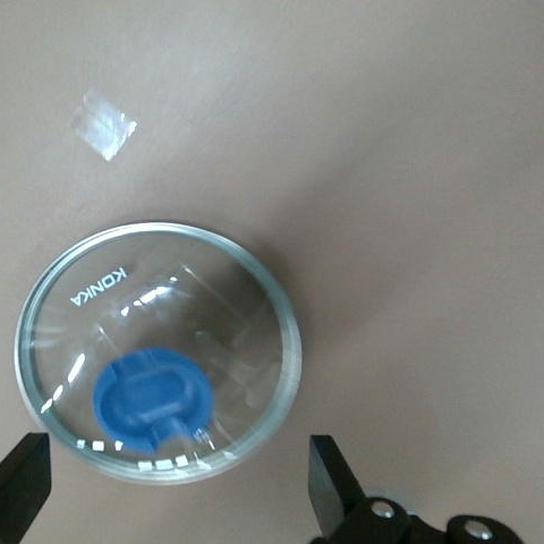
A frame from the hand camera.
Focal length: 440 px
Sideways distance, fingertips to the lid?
Probably 1.5 cm left.
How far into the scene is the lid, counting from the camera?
Estimated at 21.6 cm.
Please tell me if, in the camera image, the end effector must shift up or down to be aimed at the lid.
Go up to aim at the lid.
